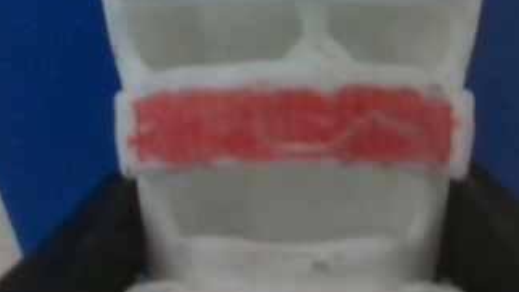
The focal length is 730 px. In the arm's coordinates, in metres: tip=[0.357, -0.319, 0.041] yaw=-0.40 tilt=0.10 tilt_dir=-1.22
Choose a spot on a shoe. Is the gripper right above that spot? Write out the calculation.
Shoe: pixel (294, 39)
Spot straight below the gripper: (282, 117)
Gap right in the picture ≈ -0.002 m
Gap up in the picture ≈ 0.037 m
Picture right, in the arm's axes = (cos(yaw), sin(yaw)) = (cos(-0.40), sin(-0.40)) = (0.921, -0.389)
Picture up, in the arm's axes = (-sin(yaw), cos(yaw)) = (0.389, 0.921)
Move = gap right · picture right + gap up · picture up = -0.002 · (0.921, -0.389) + 0.037 · (0.389, 0.921) = (0.013, 0.035) m
Goal = tip + move = (0.357, -0.319) + (0.013, 0.035) = (0.370, -0.284) m
Distance to move = √(0.013² + 0.035²) = 0.037 m
Lined up (within 0.02 m)? 0.037 ≥ 0.02, so no
